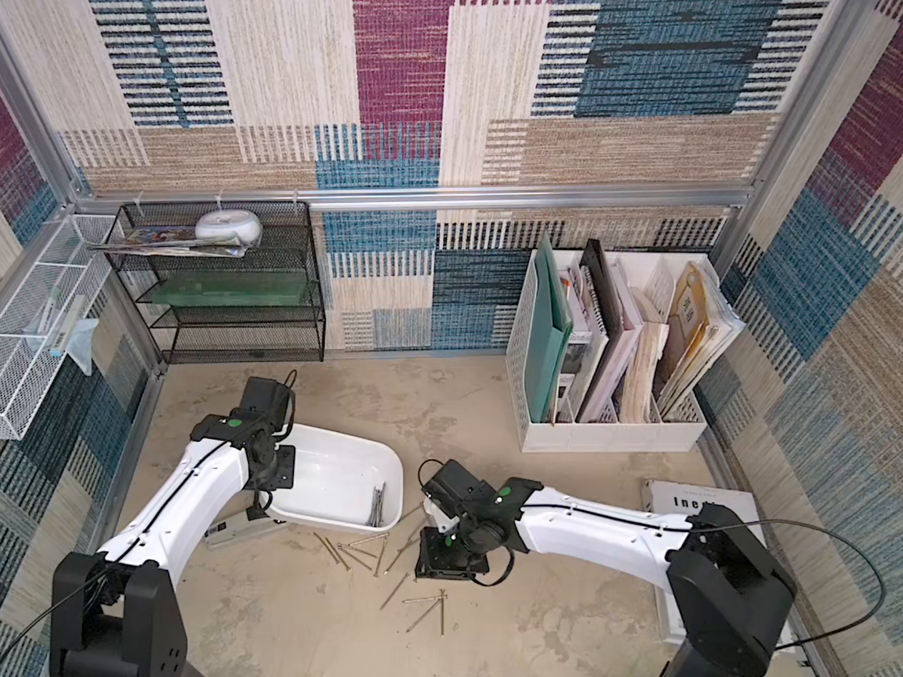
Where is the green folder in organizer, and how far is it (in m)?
(548, 331), 0.833 m
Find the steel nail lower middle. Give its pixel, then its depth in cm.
(402, 580), 90.4 cm
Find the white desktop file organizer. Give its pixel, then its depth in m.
(596, 342), 0.894 m
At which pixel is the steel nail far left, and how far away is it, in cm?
(316, 535), 95.0 cm
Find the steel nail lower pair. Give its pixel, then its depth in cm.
(442, 594), 88.6 cm
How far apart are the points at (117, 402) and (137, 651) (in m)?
0.798
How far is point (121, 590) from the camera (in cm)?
47.0
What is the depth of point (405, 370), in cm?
120.2
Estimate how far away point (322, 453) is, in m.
0.971
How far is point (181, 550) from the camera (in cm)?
49.7
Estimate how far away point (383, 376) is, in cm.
121.7
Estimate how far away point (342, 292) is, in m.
1.142
